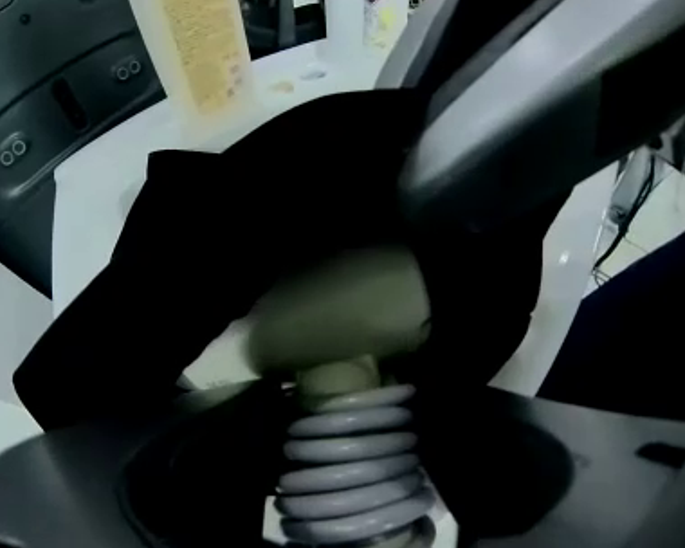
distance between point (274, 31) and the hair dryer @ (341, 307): 38 inches
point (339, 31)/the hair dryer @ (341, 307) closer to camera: The hair dryer @ (341, 307)
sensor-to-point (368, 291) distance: 3 inches
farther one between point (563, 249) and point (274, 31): Point (274, 31)
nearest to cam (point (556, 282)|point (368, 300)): Point (368, 300)
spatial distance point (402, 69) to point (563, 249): 6 inches
